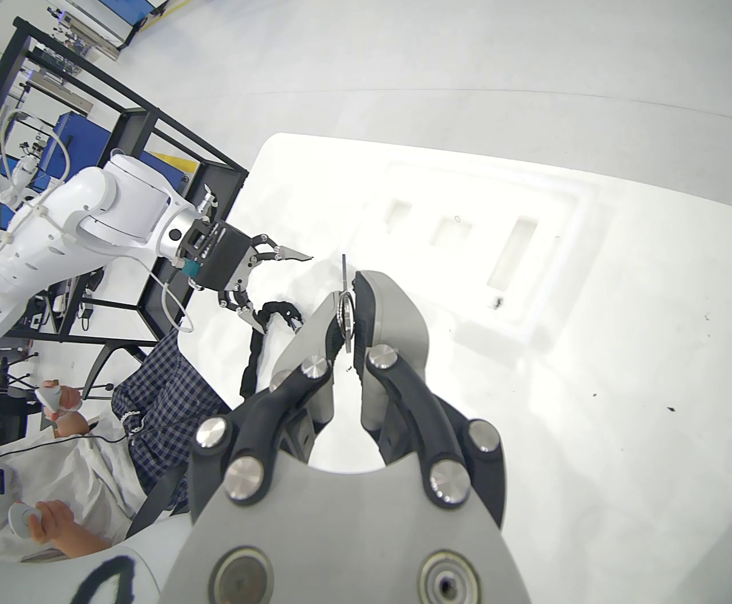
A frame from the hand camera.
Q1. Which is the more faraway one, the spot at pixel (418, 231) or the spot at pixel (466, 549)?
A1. The spot at pixel (418, 231)

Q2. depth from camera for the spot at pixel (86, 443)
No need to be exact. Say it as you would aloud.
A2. Twenty-seven inches

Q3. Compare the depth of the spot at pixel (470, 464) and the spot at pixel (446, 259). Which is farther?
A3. The spot at pixel (446, 259)

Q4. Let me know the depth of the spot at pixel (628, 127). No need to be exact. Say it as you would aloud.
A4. Thirty-two inches

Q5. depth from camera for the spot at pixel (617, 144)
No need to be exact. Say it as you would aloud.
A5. Thirty-two inches

